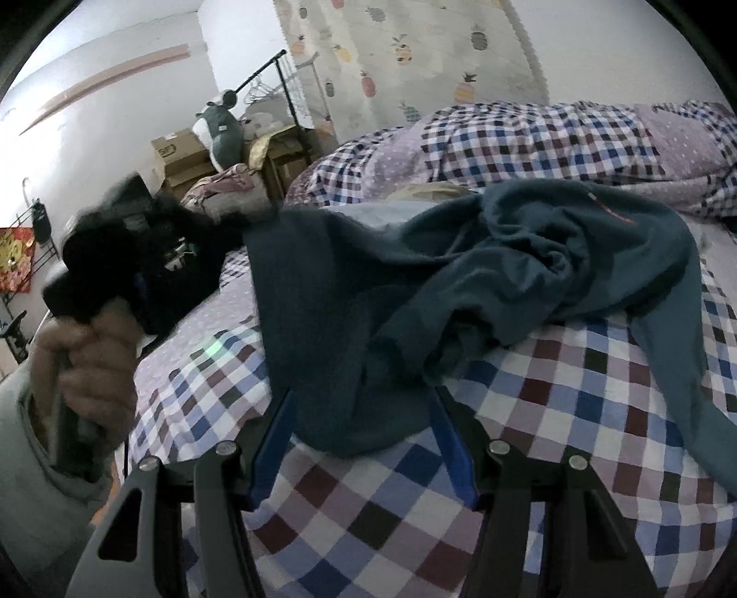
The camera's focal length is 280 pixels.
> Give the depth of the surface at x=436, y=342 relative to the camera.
20.8 cm
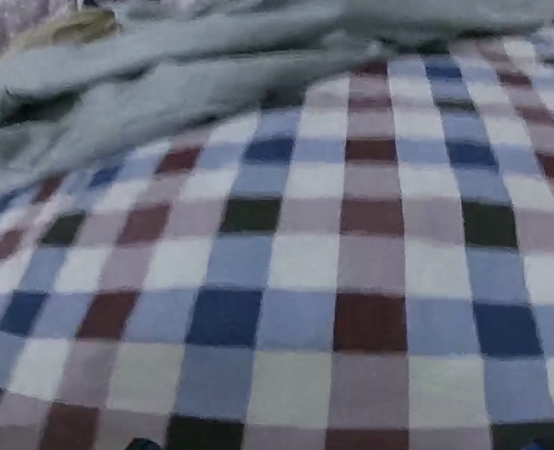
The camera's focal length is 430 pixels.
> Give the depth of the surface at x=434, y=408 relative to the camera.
11.3 cm
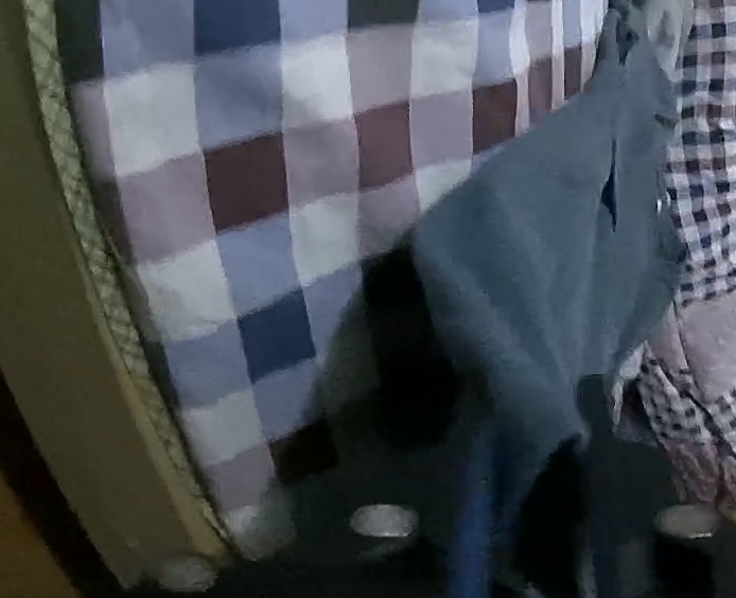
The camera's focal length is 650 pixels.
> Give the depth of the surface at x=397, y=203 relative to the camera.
19.6 cm
